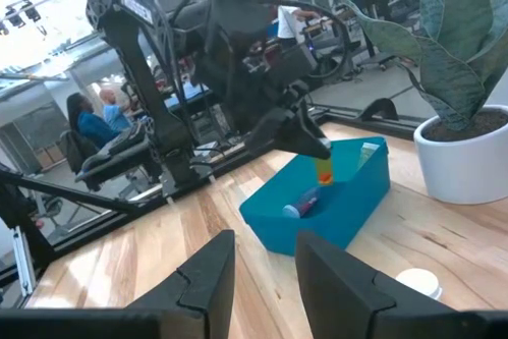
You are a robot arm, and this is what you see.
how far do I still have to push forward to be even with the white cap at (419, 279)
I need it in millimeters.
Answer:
Approximately 91 millimeters
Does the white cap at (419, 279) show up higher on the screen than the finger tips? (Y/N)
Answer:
N
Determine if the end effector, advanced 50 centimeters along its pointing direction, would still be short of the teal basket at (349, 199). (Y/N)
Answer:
N
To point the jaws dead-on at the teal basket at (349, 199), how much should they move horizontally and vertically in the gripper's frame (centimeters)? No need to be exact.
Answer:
Right: 12 centimeters, down: 9 centimeters
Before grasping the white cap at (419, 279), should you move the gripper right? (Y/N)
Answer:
Y
